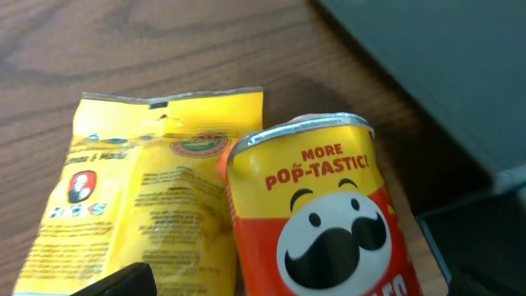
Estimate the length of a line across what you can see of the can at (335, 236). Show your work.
Actual size ~ 5.6 cm
Edges: (240, 259), (396, 222)
Size in pixels = sqrt((396 - 240)**2 + (259 - 222)**2) = 160 px
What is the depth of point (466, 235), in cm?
12.4
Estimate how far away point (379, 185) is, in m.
0.111
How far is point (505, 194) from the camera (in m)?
0.091
